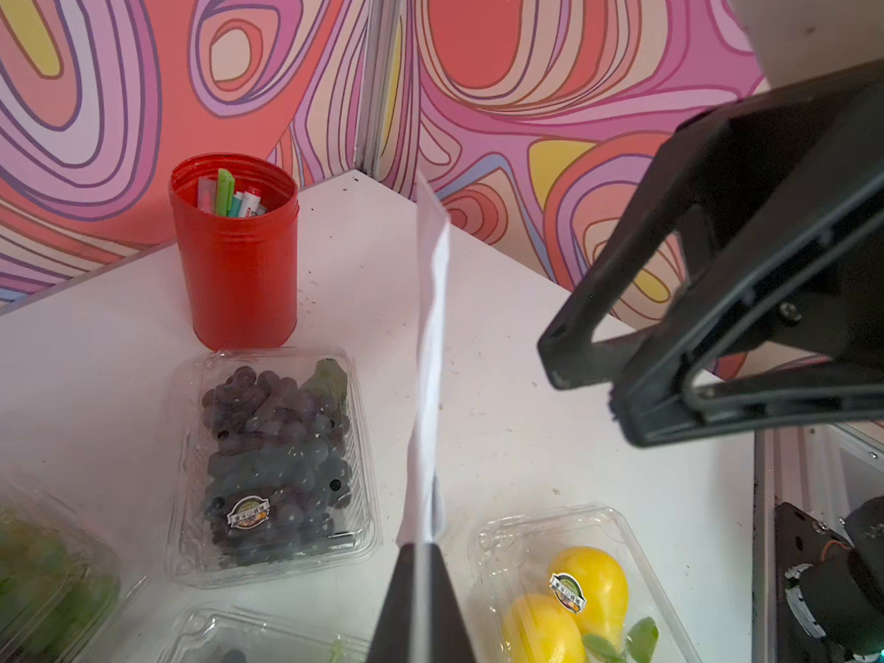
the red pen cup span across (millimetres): 100
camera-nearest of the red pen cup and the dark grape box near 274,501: dark grape box
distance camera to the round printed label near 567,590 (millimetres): 284
